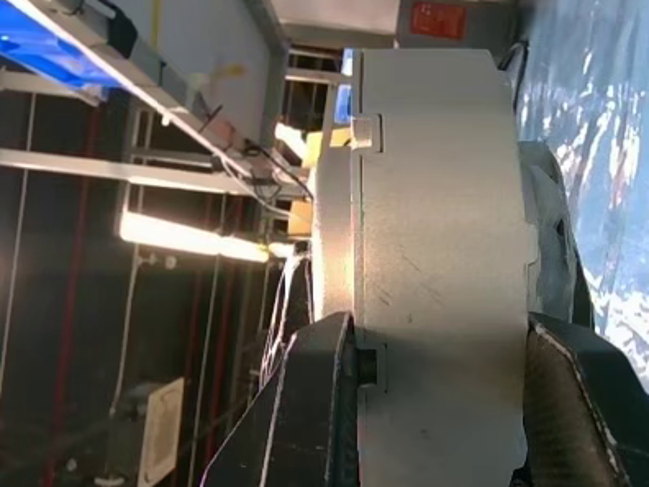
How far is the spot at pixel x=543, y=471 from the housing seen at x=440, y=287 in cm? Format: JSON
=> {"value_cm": 2.8}
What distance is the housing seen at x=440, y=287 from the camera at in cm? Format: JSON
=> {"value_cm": 9.1}
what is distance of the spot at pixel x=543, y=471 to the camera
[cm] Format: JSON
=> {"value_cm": 8.3}
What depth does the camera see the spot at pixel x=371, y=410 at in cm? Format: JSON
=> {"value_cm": 9.6}
